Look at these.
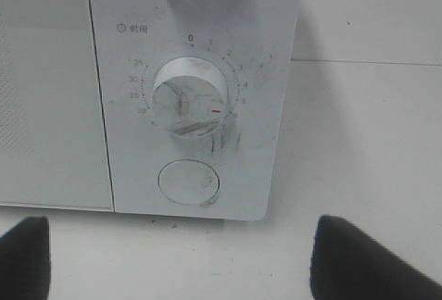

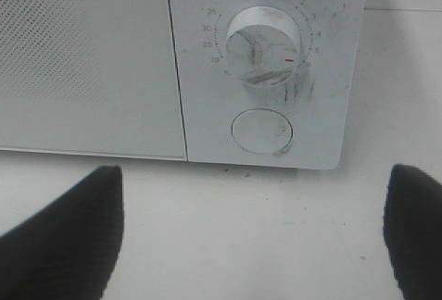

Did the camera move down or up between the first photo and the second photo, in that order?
down
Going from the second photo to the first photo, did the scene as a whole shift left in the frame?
yes
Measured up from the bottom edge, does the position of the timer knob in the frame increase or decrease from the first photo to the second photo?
increase
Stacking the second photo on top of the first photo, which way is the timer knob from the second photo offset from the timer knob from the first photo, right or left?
right
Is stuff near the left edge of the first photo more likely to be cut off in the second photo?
no
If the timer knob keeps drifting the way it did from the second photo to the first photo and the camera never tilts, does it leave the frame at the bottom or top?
bottom
